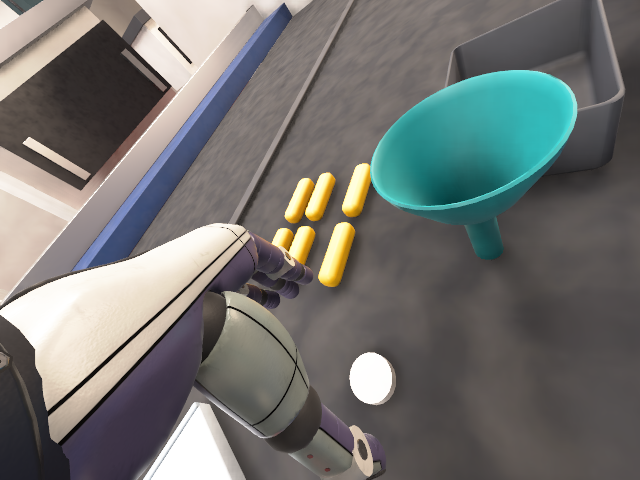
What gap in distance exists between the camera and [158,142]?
1.02 meters

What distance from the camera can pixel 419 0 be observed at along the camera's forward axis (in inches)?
21.98

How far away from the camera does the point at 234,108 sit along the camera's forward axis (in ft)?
3.40

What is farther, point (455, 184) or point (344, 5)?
point (344, 5)

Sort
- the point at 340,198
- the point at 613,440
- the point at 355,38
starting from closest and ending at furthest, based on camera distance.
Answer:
the point at 613,440, the point at 340,198, the point at 355,38

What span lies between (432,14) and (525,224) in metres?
0.49

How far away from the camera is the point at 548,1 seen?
0.33 meters

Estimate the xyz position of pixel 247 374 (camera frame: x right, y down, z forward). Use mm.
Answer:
(-20, 38, 76)

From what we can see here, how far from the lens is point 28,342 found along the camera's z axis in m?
0.04

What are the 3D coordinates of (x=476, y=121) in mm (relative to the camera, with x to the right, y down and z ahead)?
(96, -73, 165)

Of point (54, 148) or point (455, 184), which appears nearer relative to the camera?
point (455, 184)

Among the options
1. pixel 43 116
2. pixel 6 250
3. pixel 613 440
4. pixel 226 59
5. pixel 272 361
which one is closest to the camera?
pixel 272 361

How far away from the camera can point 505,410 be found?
161 millimetres

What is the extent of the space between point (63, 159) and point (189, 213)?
6.101 ft

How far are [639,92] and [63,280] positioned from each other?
36.7 centimetres

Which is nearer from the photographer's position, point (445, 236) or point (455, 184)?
point (455, 184)

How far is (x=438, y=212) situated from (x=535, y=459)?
14.6 centimetres

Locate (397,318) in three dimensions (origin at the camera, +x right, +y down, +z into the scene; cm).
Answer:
(6.6, 6.7, 22.9)

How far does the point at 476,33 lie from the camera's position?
381mm

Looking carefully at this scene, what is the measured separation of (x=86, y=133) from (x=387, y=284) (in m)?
2.56

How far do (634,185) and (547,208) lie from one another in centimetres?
4.7

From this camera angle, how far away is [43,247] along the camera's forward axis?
12.563 feet

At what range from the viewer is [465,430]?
0.546 feet
